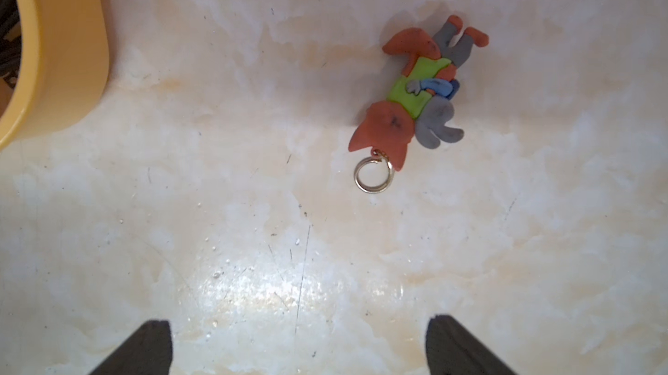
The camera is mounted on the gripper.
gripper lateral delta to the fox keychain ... right 6.1 cm
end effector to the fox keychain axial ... 9.0 cm
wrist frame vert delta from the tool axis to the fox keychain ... up 4.2 cm
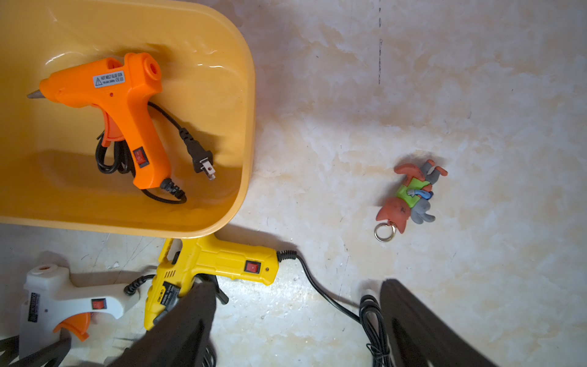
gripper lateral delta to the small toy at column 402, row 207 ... right 10.6 cm
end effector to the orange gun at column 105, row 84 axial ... 12.6 cm
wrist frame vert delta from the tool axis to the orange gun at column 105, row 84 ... up 7.8 cm
